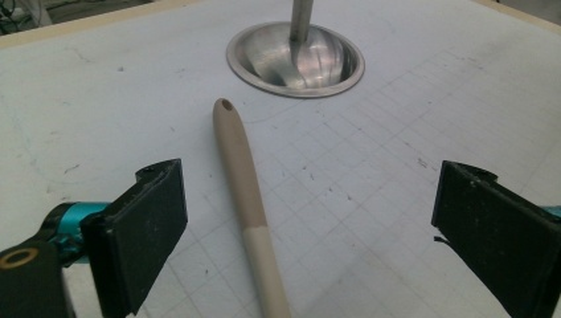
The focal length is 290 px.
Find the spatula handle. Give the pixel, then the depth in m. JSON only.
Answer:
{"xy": [246, 198], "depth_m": 0.182}

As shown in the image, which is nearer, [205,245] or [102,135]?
[205,245]

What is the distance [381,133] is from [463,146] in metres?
0.07

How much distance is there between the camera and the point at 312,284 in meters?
0.16

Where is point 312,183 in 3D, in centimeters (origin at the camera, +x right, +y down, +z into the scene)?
(2.3, 1.8, 20.7)

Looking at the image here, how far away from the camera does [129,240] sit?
0.06 metres

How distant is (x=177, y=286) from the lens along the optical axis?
0.512 feet

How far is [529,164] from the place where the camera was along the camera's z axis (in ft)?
0.78

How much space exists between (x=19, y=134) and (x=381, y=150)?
28.0 centimetres

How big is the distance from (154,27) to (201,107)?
0.16 meters

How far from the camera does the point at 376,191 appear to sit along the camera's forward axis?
20.7 centimetres

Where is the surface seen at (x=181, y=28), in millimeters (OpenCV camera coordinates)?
(-116, -153, 334)

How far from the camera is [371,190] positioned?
0.21 metres

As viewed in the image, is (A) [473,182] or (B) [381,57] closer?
(A) [473,182]

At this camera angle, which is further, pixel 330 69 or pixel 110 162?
pixel 330 69

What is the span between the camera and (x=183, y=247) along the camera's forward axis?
0.559 feet

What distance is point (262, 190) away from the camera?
0.20 metres

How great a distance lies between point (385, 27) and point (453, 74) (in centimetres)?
11.4
